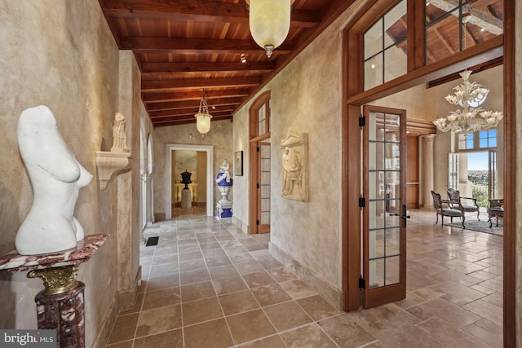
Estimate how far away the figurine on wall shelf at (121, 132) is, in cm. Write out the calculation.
Edge pixels: (121, 113), (119, 152)
True size ≈ 35.3 cm
Size in the image = √((121 − 119)² + (152 − 113)²) = 39 px
Focal length ≈ 230 px
Depth = focal length × true size ÷ size in the image = 230 × 35.3 ÷ 39 = 208.2 cm
